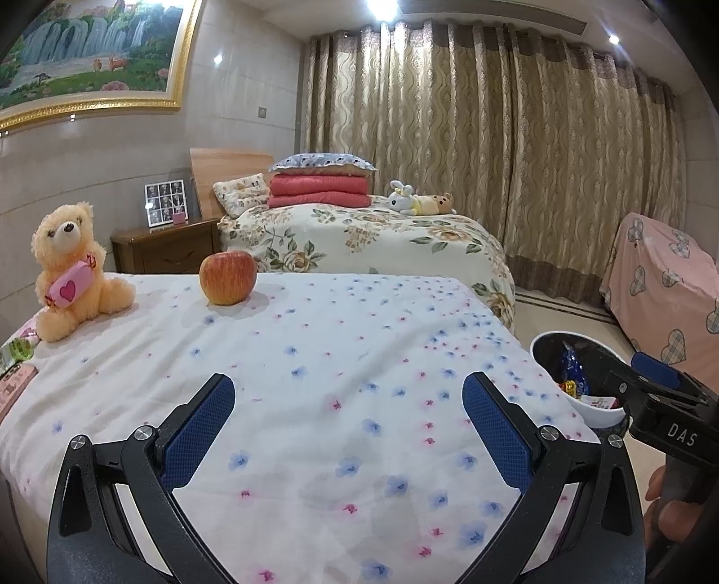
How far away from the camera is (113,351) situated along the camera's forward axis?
250mm

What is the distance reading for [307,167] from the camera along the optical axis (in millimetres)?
1401

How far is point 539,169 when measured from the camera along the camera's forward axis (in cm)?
150.0

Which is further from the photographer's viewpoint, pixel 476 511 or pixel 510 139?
pixel 510 139

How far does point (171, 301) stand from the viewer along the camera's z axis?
0.39 metres

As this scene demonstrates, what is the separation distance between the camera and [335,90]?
76.40 inches

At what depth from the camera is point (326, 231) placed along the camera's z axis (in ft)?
3.81

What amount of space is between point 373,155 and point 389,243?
1352mm

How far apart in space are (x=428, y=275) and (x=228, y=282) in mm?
777

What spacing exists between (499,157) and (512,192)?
282 millimetres

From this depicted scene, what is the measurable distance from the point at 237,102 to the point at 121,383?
6.943 ft

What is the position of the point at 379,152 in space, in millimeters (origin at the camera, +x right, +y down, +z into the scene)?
(262, -1138, 2004)

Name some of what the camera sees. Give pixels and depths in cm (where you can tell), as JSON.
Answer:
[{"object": "red-and-yellow apple", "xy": [228, 277], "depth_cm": 36.7}, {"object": "crumpled green-and-white wrapper", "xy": [18, 351]}, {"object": "pink heart candy", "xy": [72, 270]}, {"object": "flat pink packet", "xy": [16, 389]}]

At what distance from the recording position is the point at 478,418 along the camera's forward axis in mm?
90

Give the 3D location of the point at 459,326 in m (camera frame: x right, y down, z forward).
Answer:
(0.151, 0.041, 0.345)

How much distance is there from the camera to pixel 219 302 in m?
0.39

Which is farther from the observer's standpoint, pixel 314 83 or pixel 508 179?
pixel 314 83

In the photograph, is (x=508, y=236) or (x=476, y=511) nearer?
(x=476, y=511)
